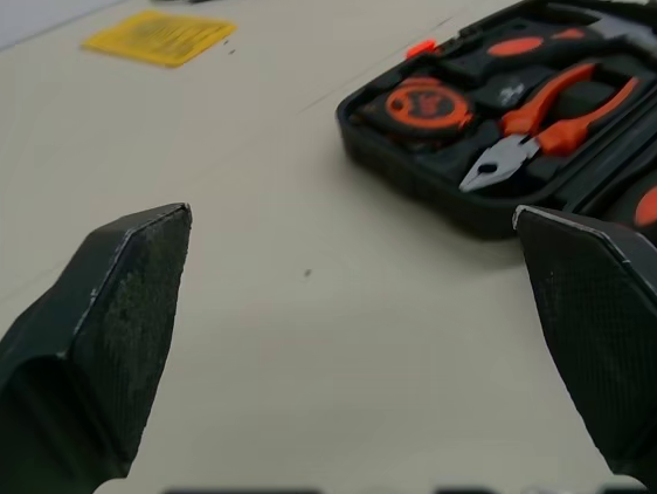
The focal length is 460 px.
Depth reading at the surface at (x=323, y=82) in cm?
Around 38.3 cm.
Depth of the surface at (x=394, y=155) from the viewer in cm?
Around 25.6 cm.
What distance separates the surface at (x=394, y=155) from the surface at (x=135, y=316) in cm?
Around 20.8 cm.
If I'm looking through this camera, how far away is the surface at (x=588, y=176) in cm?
Around 22.2 cm.
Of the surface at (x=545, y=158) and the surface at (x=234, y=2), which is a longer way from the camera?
The surface at (x=234, y=2).
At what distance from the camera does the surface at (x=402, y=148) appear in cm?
Around 26.3 cm.
